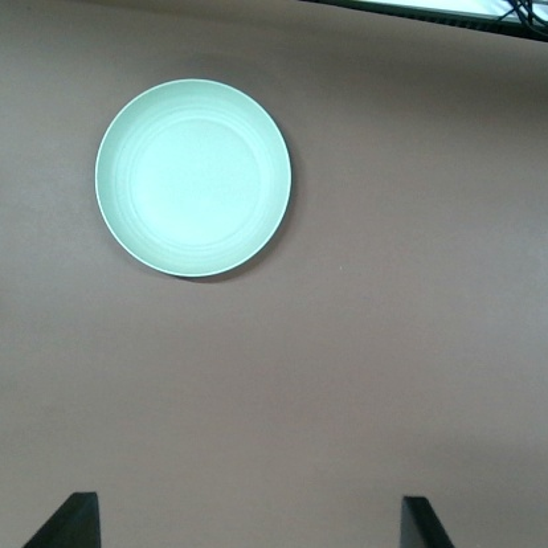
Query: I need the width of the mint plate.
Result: 231 millimeters
